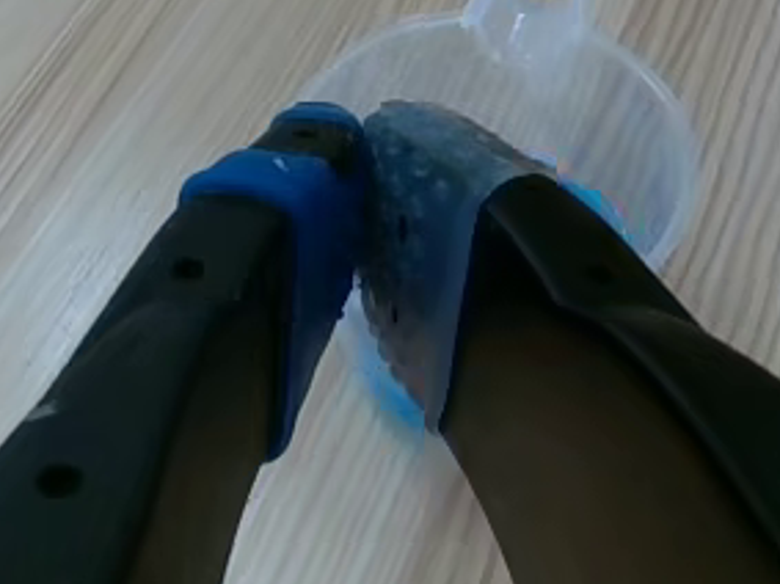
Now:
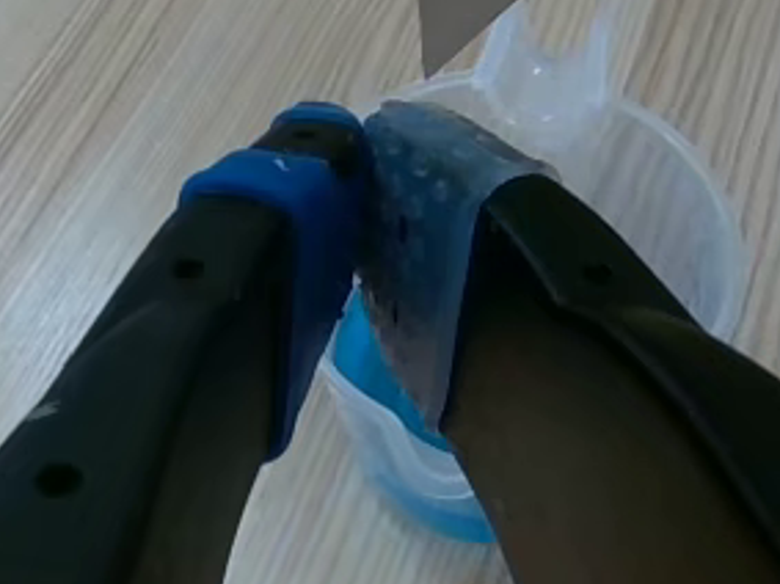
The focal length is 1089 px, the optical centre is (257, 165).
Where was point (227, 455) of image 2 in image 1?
on the gripper
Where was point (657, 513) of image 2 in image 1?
on the gripper
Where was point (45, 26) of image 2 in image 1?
out of view
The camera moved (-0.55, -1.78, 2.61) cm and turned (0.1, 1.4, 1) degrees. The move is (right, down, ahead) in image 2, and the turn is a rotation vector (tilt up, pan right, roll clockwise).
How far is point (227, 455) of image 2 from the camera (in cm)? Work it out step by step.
Same point in image 1: it moves with the camera, so can't triangulate
Estimated depth ≈ 9.2 cm
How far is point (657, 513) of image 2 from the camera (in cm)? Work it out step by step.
Same point in image 1: it moves with the camera, so can't triangulate
Estimated depth ≈ 7.9 cm
